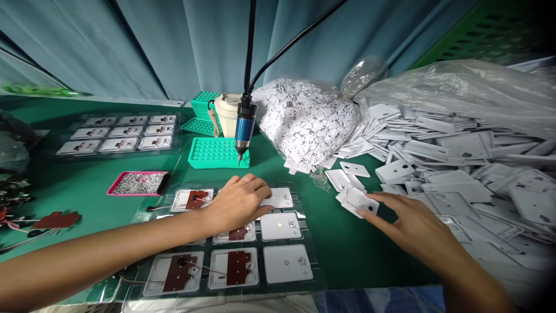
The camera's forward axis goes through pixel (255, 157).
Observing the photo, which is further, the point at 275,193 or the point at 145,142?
the point at 145,142

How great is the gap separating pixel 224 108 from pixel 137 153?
10.09 inches

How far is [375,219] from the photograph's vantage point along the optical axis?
233 millimetres

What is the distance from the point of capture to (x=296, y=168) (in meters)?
0.35

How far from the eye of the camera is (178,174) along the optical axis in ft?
1.04

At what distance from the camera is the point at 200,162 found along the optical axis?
0.980ft

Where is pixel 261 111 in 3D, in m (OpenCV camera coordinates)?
(0.016, -0.168, 0.375)

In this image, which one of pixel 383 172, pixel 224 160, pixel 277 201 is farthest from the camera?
pixel 383 172

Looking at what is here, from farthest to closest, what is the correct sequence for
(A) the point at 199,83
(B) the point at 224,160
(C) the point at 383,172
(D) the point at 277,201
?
1. (A) the point at 199,83
2. (C) the point at 383,172
3. (B) the point at 224,160
4. (D) the point at 277,201

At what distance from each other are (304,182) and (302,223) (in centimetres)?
12.0

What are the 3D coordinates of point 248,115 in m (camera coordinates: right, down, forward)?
(-0.011, -0.089, 0.218)

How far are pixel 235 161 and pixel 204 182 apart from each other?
9.6 cm

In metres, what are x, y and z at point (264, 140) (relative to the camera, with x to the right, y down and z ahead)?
(0.027, -0.072, 0.430)

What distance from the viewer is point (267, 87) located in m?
0.38

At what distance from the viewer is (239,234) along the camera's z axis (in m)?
0.23

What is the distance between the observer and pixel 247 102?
0.637ft

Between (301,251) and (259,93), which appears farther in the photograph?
(259,93)

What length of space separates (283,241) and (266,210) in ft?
0.23

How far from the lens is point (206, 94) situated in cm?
43.8

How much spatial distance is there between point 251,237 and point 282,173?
189 mm

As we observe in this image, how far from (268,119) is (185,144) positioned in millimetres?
250

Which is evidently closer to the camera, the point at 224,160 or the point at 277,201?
the point at 277,201

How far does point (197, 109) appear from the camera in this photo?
435 millimetres
